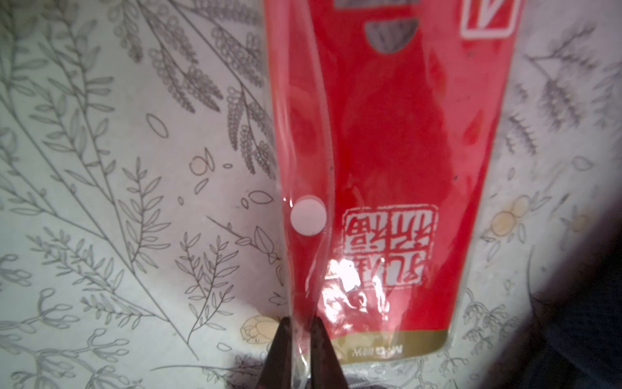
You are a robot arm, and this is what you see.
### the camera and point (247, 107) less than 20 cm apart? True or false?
true

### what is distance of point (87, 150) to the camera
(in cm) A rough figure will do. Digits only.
7

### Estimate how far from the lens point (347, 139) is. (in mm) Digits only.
71

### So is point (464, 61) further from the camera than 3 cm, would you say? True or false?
true

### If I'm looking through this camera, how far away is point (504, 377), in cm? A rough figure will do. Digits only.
13

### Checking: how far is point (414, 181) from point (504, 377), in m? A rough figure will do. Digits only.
0.15

